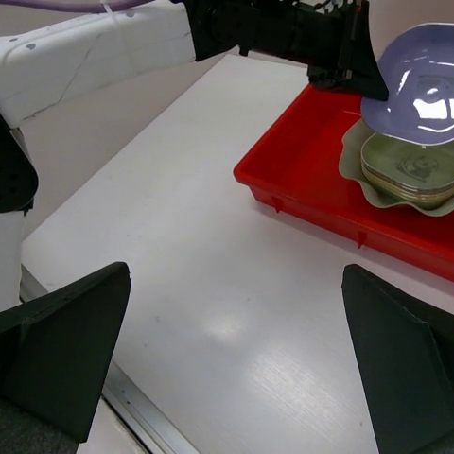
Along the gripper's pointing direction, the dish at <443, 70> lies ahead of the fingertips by 13.7 inches.
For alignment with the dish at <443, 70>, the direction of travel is right.
